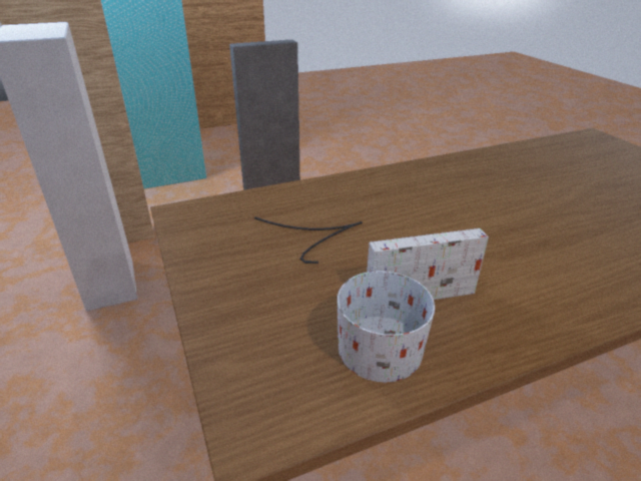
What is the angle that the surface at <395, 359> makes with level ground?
Around 87°.
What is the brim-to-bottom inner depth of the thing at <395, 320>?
Around 0.09 m.
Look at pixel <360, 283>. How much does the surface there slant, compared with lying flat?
Around 88°.
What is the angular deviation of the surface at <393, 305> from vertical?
Around 3°.
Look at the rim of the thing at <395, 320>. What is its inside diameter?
Around 0.13 m.
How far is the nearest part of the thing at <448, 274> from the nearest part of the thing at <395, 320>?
Around 0.02 m.
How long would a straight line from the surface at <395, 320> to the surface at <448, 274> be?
Around 0.12 m.
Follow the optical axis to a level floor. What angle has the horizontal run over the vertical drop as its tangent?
Around 56°.
